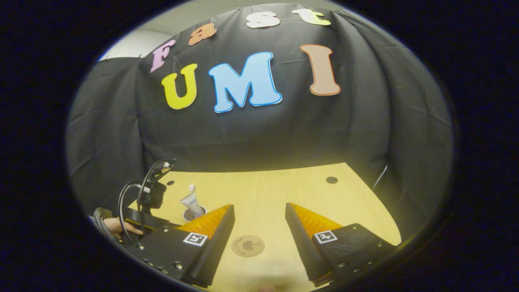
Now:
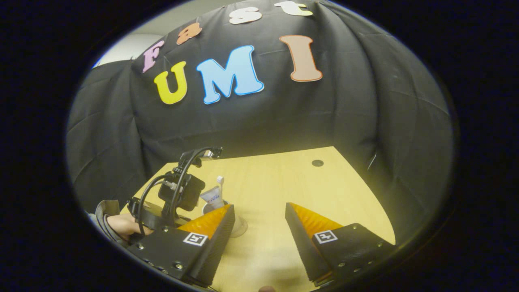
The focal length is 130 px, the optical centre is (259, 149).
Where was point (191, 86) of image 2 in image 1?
[201, 92]
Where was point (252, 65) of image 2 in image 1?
[270, 74]
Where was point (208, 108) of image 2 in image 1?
[219, 117]
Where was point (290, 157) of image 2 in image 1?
[303, 173]
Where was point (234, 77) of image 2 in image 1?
[249, 86]
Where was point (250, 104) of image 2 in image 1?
[265, 116]
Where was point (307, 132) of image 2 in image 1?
[322, 147]
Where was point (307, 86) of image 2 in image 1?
[325, 100]
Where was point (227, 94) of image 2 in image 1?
[241, 103]
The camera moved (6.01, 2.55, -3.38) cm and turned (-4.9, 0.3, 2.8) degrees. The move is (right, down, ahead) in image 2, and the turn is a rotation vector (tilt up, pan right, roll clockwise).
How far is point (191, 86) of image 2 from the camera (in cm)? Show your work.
In image 1: (201, 92)
Lens distortion: too large to triangulate
Depth ≈ 60.2 cm
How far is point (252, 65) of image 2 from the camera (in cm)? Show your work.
In image 1: (270, 74)
Lens distortion: too large to triangulate
Depth ≈ 50.3 cm
